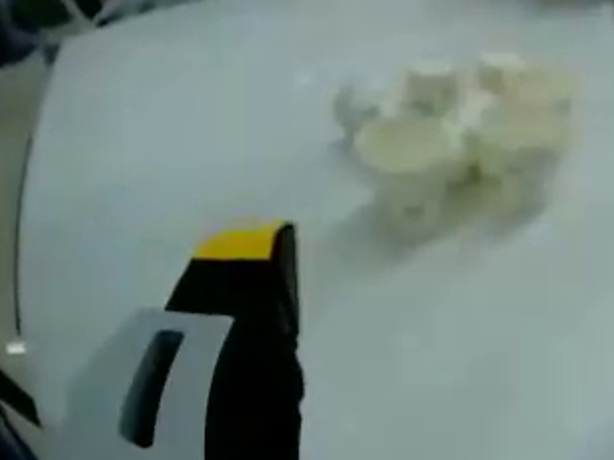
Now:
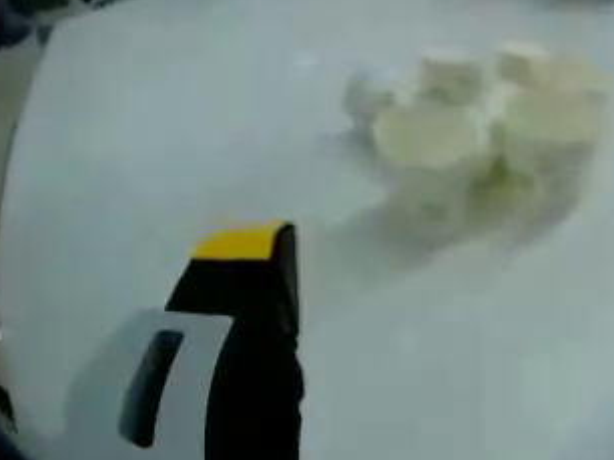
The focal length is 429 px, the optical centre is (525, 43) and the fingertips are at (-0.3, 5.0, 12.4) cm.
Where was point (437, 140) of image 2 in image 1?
[414, 150]
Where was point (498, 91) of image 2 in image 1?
[474, 101]
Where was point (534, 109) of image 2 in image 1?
[505, 118]
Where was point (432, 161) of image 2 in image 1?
[411, 168]
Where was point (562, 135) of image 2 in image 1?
[527, 143]
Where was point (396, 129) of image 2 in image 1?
[377, 140]
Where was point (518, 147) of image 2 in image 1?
[491, 154]
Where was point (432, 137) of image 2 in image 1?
[410, 147]
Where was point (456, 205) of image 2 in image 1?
[433, 206]
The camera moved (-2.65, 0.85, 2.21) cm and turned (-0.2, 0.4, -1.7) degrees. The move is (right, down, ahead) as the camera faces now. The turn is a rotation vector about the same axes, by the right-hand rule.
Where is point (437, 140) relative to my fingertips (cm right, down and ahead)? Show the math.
In image 1: (414, 150)
Lens distortion: too large to triangulate
Depth ≈ 26.9 cm
Right of the camera ≈ -5.7 cm
Down from the camera ≈ 6.3 cm
Offset = (right, down, depth) - fingertips = (-5.7, 6.3, 26.9) - (-0.3, 5.0, 12.4) = (-5.4, 1.3, 14.5) cm
Would the fingertips close on that exact spot? no
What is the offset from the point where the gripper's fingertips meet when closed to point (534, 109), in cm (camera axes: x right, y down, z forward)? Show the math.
In image 1: (505, 118)
Lens distortion: small
With the camera's turn undone = (505, 118) rotated by (0.2, -0.4, 1.7) degrees = (500, 116)
Parallax in x = 500 - 534 = -34 px
Pixels from centre = 500 - 525 = -25 px
Depth = (focal length × move right - pixels from centre × move ahead) / parallax = (429 × (-2.65) - (-25) × 2.21) / (-34) = (-1136.85 - (-55.25)) / (-34) = -1081.6 / (-34) = 31.8 cm
Right of the camera = (x - centre x) × depth / focal length = (534 - 525) × 31.8 / 429 = 0.7 cm
Down from the camera = (y - centre y) × depth / focal length = (109 - 43) × 31.8 / 429 = 4.9 cm
Offset = (right, down, depth) - fingertips = (0.7, 4.9, 31.8) - (-0.3, 5.0, 12.4) = (1.0, -0.1, 19.4) cm
Would the fingertips close on that exact spot? no
